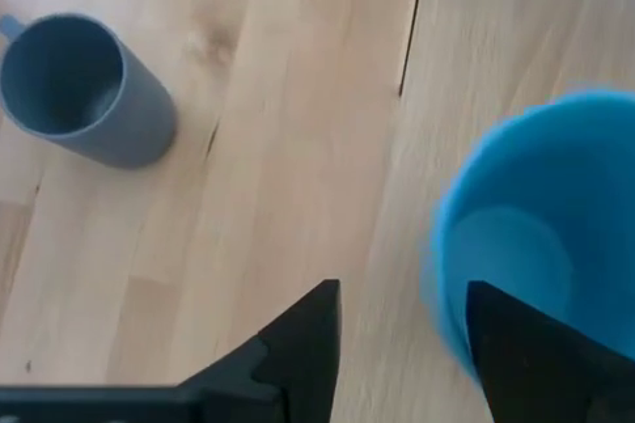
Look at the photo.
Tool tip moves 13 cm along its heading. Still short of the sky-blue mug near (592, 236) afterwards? nope
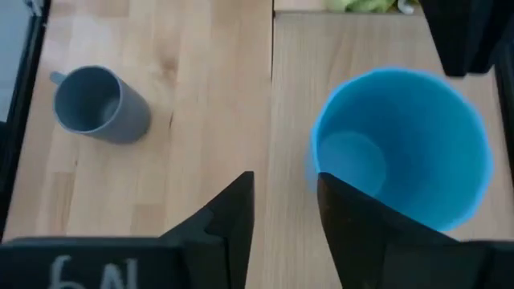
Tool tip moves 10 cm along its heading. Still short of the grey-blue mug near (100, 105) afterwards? yep
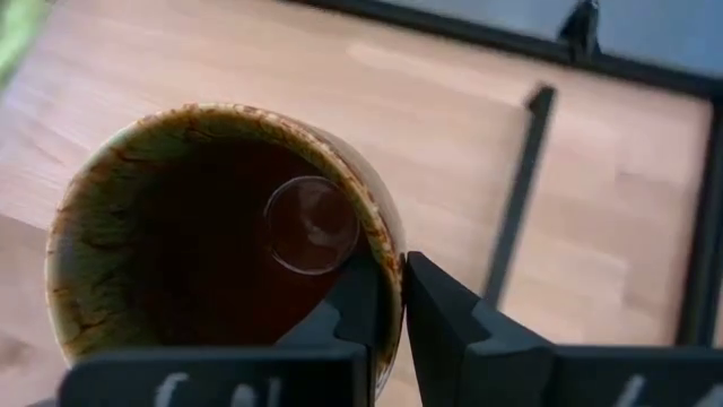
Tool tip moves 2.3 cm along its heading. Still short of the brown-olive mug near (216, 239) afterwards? yep
